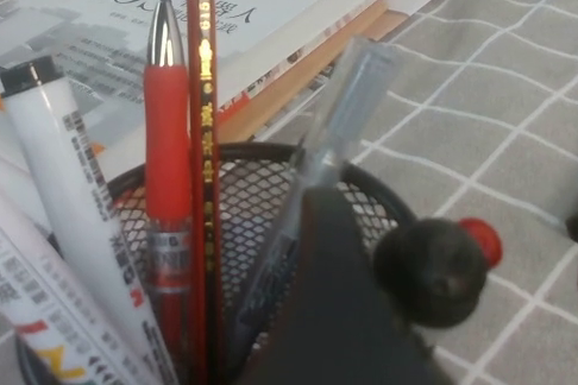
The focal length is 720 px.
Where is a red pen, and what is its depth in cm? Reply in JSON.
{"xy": [165, 76], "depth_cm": 17.7}
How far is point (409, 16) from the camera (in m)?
0.42
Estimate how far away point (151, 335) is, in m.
0.17
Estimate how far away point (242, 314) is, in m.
0.18
